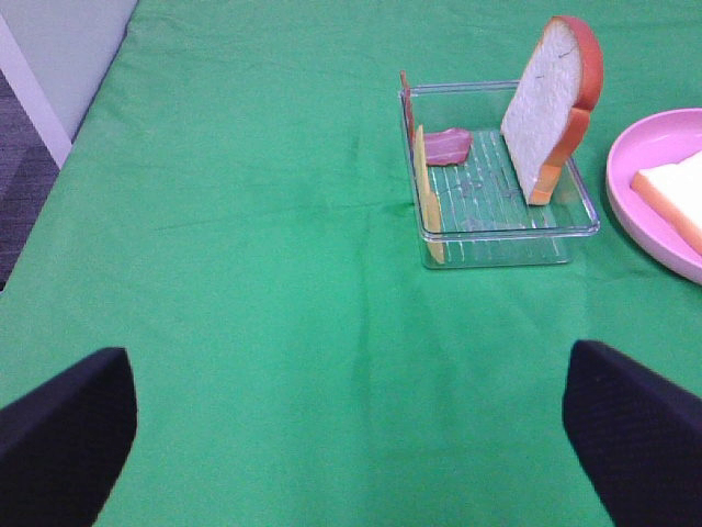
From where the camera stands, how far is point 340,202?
49.0 cm

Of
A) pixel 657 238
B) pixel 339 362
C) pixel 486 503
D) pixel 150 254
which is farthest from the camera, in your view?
pixel 150 254

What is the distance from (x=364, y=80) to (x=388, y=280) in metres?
0.275

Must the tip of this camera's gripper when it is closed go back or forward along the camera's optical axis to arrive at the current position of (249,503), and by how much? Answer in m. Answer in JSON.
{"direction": "forward", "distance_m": 0.211}

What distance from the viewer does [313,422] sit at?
1.188ft

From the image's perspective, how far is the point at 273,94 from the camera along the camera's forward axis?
0.596 meters

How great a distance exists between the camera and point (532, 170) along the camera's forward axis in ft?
1.531

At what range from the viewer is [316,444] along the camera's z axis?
35.3 centimetres

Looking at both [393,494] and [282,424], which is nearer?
[393,494]

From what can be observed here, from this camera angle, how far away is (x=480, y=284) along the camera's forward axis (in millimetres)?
429

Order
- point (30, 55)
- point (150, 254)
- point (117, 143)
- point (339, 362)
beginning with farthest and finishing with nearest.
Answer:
point (117, 143), point (30, 55), point (150, 254), point (339, 362)

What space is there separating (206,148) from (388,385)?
12.00 inches

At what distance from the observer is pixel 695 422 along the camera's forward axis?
0.084 meters

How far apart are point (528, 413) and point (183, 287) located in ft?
0.895

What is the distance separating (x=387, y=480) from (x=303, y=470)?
0.175 feet

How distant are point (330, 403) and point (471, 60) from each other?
439mm

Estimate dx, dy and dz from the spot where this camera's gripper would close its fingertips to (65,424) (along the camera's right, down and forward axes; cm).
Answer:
(-4.8, 0.0, -2.7)

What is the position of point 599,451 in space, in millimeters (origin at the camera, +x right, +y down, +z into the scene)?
(49, 42, 108)

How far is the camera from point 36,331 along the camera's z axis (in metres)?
0.413

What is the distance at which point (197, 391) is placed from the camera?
1.241 ft

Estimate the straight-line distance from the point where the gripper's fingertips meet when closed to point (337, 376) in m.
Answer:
0.270

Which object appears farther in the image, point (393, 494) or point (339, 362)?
point (339, 362)

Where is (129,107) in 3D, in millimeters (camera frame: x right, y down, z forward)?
(-236, -142, 588)

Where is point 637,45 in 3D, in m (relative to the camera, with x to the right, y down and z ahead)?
(0.338, -0.227, 0.640)

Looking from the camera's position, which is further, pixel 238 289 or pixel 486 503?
pixel 238 289

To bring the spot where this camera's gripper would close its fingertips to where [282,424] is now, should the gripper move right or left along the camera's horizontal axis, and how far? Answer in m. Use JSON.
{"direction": "left", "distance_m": 0.044}

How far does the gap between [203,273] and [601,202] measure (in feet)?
1.149
